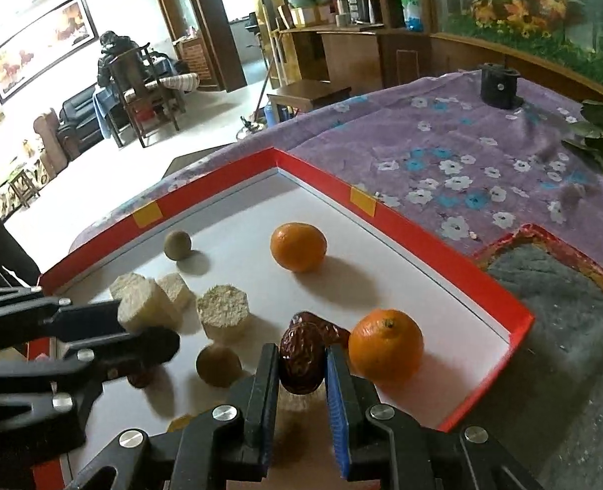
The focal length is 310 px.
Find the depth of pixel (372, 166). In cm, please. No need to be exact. about 28cm
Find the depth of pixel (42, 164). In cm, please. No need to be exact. about 291cm
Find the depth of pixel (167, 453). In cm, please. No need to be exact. about 6cm
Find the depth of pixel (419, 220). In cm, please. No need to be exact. about 22cm
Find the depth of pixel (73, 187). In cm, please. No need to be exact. about 252cm
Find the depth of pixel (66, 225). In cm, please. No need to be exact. about 197cm
